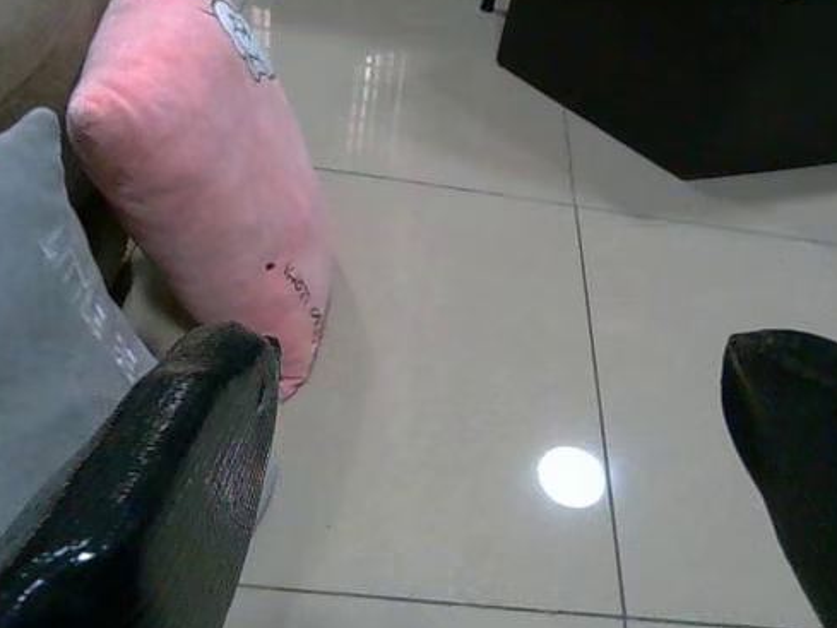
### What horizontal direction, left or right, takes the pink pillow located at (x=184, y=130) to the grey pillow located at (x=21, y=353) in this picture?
Left

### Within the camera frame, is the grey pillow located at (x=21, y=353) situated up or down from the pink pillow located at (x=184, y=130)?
Down

